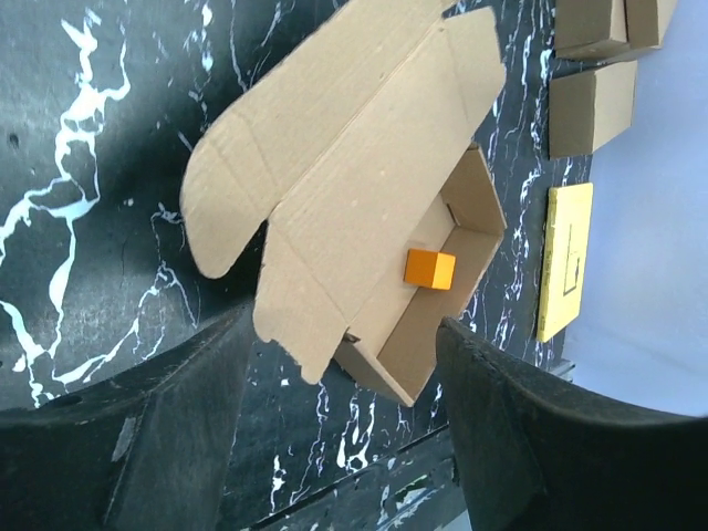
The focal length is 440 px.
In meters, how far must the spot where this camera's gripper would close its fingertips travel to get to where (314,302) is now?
0.07

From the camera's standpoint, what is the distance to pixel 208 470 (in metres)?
0.10

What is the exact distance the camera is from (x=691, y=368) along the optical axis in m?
0.66

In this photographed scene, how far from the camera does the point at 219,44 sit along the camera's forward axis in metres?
0.22

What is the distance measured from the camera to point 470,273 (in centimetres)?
37.2

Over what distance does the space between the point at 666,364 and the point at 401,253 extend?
1.918 ft

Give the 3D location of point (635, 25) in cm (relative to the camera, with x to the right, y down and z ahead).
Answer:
(34.0, -28.5, 50.3)

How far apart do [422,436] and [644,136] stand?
599 millimetres

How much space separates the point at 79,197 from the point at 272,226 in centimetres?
8.5

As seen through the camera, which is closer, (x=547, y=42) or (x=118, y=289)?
(x=118, y=289)

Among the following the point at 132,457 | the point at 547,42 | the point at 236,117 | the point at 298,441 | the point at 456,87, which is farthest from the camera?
the point at 547,42

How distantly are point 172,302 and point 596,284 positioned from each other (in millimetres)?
728

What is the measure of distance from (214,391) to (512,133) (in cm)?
46.3

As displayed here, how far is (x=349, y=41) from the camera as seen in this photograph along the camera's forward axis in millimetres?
201

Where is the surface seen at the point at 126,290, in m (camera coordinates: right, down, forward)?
(-0.106, 0.011, 0.208)

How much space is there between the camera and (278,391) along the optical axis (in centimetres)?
28.8

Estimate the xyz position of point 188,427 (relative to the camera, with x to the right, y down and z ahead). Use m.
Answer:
(-0.034, 0.034, 0.092)

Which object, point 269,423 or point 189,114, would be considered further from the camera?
point 269,423

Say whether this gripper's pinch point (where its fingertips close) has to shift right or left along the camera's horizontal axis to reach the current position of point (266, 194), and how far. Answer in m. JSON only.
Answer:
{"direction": "left", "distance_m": 0.033}

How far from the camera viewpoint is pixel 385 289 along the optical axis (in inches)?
13.83

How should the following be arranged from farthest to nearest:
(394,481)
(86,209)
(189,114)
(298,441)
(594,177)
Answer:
1. (594,177)
2. (394,481)
3. (298,441)
4. (189,114)
5. (86,209)

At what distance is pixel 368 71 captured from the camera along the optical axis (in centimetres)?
21.8

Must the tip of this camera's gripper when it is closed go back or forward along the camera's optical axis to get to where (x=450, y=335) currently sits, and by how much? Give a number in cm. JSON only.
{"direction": "back", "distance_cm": 2.5}

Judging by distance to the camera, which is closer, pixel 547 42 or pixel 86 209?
pixel 86 209

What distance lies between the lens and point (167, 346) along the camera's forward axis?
0.23 metres

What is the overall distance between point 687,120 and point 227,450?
31.57 inches

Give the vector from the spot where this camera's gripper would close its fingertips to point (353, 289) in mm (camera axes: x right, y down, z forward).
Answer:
(6, -7, 98)
